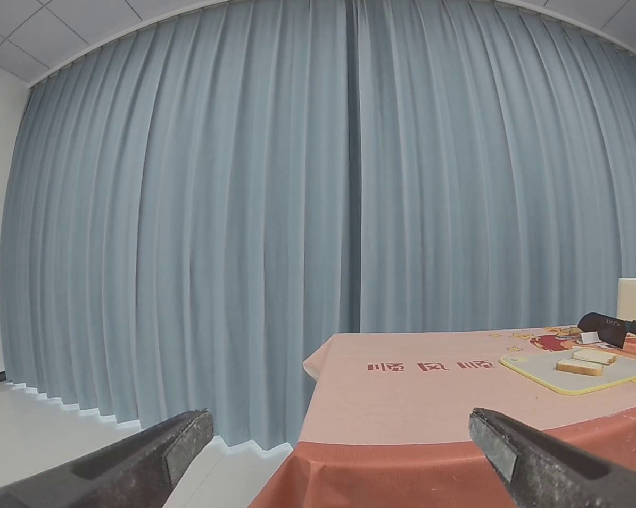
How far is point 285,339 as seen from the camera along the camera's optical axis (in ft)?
4.22

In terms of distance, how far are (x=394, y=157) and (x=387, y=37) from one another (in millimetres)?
816

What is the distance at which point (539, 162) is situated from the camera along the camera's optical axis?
1.22 m

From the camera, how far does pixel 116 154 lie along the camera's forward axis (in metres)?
1.49

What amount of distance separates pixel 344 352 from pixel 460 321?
0.88 m

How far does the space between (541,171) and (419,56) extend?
37.35 inches

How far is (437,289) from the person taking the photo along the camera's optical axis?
123.4 centimetres

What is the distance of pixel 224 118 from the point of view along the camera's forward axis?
1.44 metres

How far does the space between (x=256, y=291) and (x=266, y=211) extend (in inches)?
15.55

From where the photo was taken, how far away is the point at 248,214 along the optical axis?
4.555 ft

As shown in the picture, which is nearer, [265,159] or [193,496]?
[193,496]

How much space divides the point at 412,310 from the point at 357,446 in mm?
1082

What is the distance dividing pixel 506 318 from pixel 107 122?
8.817ft

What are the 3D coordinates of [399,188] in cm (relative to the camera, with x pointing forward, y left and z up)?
(128.6, -39.1, 31.7)

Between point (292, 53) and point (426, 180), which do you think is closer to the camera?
point (426, 180)

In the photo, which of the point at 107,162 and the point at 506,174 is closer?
the point at 506,174

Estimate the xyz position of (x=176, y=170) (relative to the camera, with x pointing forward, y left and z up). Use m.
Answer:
(1.447, 0.796, 0.478)

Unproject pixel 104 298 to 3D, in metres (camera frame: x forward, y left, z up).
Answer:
(1.399, 1.278, -0.243)

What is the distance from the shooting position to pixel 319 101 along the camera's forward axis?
1.38m

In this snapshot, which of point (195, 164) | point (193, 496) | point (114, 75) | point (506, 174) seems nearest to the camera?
point (193, 496)

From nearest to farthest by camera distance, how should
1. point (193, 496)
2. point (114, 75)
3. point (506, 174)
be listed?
point (193, 496) < point (506, 174) < point (114, 75)

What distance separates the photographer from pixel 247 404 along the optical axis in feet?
4.28

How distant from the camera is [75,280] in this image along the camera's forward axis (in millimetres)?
1461
